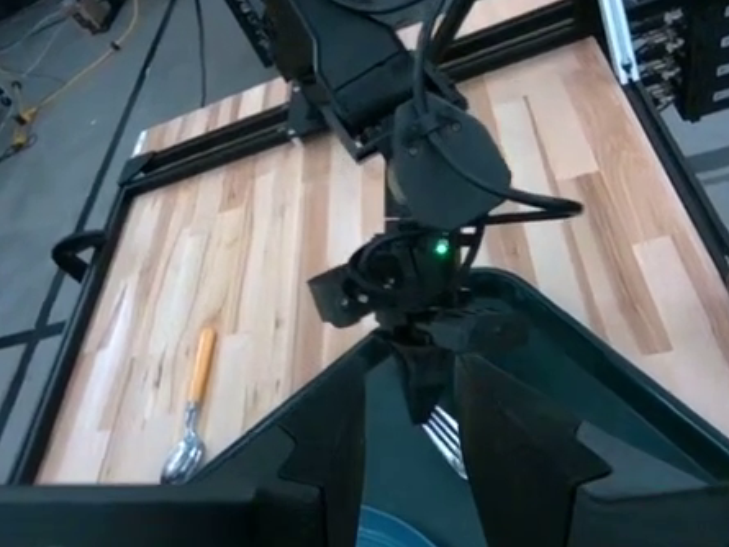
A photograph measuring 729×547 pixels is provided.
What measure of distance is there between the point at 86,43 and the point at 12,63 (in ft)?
3.15

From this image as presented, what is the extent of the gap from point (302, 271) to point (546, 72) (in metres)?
0.40

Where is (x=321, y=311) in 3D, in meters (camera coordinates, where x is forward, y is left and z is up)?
(0.371, 0.030, -0.027)

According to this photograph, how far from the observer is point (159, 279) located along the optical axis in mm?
723

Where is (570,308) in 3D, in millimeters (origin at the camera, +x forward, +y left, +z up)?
(473, -184, -32)

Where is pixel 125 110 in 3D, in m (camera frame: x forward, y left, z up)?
(3.240, 1.466, 0.997)

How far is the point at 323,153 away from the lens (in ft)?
2.46

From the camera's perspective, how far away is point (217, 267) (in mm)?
692

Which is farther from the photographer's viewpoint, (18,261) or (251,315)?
(18,261)

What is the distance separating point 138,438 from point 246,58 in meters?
2.82

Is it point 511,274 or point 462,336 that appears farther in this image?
point 511,274

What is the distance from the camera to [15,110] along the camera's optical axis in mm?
3887

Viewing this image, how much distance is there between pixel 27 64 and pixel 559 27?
514.6cm

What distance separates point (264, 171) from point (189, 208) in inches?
5.12

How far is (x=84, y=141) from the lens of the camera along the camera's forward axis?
3.21m

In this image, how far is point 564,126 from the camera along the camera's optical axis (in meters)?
0.61

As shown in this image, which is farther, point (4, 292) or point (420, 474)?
point (4, 292)

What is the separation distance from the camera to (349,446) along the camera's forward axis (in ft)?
0.25

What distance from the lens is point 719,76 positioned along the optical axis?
712mm

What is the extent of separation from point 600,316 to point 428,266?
0.19m

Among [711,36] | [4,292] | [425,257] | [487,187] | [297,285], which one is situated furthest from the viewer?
[4,292]

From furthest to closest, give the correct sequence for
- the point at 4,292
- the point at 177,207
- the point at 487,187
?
1. the point at 4,292
2. the point at 177,207
3. the point at 487,187

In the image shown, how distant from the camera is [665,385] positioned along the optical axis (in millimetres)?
406
